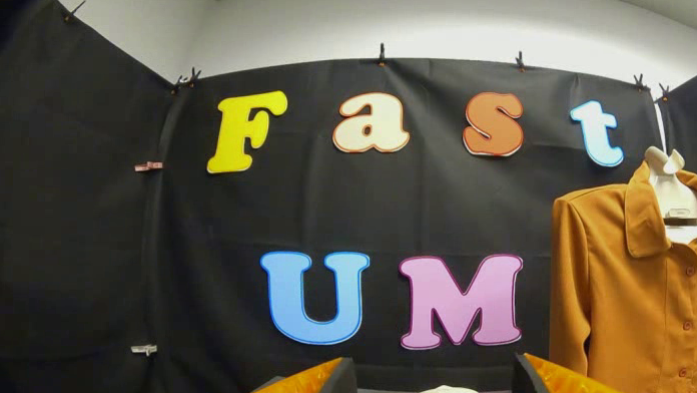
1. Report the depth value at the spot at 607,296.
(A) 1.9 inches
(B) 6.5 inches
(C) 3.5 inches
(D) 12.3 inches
(D)
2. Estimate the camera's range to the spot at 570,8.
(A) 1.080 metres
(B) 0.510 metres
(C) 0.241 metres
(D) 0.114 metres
(A)
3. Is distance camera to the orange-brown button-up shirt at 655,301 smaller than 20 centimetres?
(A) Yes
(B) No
(B)
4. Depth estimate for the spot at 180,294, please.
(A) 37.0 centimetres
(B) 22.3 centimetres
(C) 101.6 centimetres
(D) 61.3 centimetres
(C)
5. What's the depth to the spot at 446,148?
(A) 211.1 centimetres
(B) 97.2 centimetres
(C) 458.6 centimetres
(B)
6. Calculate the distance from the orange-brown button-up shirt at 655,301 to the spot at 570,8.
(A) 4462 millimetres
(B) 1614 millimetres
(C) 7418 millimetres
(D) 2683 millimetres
(B)
